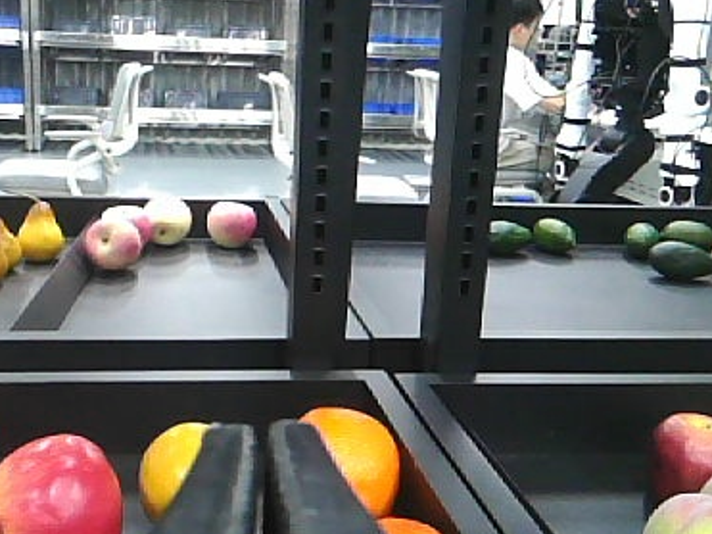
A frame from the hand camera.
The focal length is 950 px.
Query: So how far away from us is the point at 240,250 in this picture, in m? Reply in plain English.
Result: The point at 240,250 appears at a camera distance of 1.659 metres.
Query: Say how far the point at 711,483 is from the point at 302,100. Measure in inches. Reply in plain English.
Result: The segment joining the point at 711,483 and the point at 302,100 has a length of 16.5 inches.
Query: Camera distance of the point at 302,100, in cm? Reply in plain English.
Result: The point at 302,100 is at a depth of 76.6 centimetres.
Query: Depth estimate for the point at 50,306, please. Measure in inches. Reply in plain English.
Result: Looking through the camera, the point at 50,306 is about 45.0 inches away.
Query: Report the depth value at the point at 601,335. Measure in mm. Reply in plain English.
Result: The z-distance from the camera to the point at 601,335 is 1069 millimetres.
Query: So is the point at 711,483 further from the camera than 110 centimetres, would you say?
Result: Nope.
